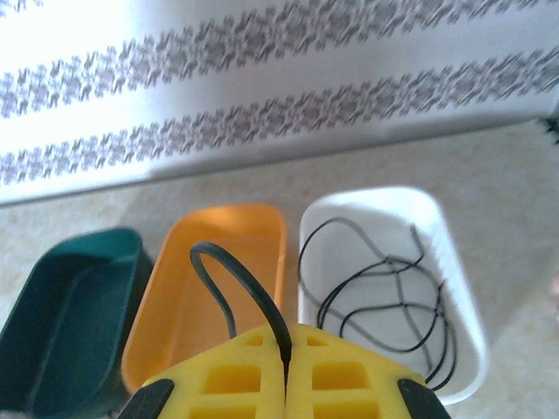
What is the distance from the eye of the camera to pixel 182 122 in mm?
583

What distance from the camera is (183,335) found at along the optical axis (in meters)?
0.42

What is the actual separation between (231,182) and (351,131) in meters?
0.23

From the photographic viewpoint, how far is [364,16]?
0.46m

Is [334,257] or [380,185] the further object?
[380,185]

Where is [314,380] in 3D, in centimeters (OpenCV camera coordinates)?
(0.7, 3.4, 7.0)

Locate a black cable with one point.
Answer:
(209, 249)

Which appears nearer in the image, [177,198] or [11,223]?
[177,198]

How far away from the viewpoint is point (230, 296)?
1.470 ft

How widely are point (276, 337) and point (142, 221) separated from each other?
1.837ft

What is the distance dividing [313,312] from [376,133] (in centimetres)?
33.9

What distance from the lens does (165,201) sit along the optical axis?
1.995 feet

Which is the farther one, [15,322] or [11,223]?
[11,223]

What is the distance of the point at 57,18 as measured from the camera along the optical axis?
18.31 inches

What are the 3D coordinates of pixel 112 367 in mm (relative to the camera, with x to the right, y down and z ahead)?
(-171, 157, 348)

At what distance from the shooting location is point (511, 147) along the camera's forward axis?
511 mm

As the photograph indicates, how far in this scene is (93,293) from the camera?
50.1 centimetres

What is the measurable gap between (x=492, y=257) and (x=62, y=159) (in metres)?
0.72
